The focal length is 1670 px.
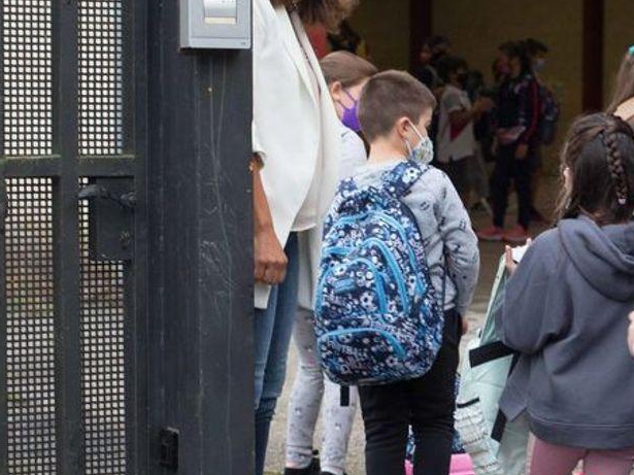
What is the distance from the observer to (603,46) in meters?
22.3

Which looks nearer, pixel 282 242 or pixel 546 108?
pixel 282 242

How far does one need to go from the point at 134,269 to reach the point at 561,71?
1905cm

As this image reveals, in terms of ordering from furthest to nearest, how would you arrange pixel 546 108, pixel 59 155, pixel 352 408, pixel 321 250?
pixel 546 108 → pixel 352 408 → pixel 321 250 → pixel 59 155

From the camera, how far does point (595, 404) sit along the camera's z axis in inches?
175

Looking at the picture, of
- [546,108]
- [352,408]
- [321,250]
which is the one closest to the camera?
[321,250]

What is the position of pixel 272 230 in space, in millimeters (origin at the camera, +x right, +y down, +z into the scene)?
(-118, -19, 4476)

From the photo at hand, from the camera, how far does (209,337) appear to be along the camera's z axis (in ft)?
13.7

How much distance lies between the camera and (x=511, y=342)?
4.58m

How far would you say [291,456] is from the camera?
667 cm

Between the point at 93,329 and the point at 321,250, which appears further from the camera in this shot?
the point at 321,250

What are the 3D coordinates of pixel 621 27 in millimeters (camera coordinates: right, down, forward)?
(4018, -2779, 22068)

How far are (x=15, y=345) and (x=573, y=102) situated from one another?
1914cm

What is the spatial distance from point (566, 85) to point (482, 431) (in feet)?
58.8

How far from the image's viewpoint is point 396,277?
5259mm

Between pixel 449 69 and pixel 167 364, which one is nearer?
pixel 167 364

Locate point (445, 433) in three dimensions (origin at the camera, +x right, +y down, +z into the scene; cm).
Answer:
(43, 66, 561)

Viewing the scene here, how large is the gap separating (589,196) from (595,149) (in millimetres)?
128

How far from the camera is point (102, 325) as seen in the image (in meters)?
4.18

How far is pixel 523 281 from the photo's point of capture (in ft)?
15.0

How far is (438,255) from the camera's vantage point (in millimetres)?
5436

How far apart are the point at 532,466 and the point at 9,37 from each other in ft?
6.05

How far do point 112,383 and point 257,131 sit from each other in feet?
2.64
